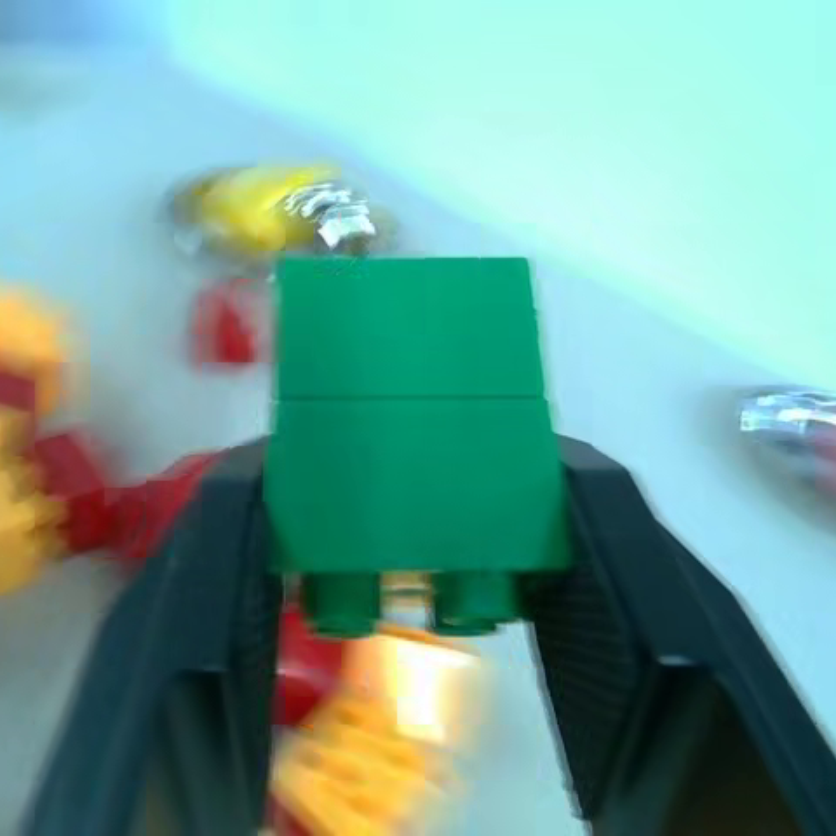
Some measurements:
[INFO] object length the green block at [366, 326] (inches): 1.2
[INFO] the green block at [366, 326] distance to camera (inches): 3.2
